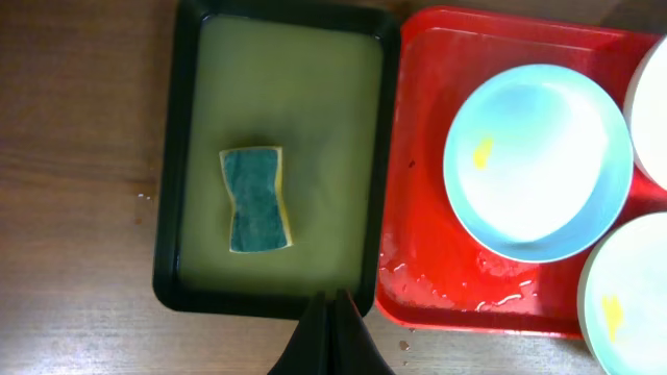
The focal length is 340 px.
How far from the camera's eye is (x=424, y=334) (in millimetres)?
336

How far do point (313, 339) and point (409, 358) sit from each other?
12.37 inches

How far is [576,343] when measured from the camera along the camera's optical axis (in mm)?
348

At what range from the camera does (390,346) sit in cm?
33.4

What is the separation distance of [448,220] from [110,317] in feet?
1.095

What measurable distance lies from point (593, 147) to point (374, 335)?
0.293 meters

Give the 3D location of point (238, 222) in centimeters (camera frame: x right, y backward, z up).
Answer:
(-8.4, -29.4, -2.9)

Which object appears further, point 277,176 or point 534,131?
point 534,131

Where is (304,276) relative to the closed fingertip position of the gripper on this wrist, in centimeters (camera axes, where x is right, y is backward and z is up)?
(-2.8, -22.5, -5.0)

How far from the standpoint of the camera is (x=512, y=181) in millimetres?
338

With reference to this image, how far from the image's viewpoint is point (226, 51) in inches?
12.11

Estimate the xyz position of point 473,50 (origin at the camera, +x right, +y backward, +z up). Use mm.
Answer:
(135, -329, 135)

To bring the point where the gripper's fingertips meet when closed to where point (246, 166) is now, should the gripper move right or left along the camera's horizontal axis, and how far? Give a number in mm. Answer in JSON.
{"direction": "left", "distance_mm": 76}

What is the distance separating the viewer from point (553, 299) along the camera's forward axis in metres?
0.345

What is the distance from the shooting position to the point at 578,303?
0.333 meters

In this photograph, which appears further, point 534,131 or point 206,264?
point 534,131

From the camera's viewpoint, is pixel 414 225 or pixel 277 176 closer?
pixel 277 176

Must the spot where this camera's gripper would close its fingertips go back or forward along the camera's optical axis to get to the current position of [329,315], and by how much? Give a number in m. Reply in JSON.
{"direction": "back", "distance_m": 0.019}

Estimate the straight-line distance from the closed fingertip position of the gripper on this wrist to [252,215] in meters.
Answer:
0.211

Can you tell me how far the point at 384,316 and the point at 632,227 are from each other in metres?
0.264

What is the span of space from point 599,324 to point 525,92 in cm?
24.6

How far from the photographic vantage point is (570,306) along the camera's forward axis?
34.7 centimetres

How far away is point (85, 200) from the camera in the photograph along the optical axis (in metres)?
0.307

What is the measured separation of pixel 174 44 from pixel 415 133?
0.227m

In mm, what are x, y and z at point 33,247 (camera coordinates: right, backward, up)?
(-275, -305, -54)
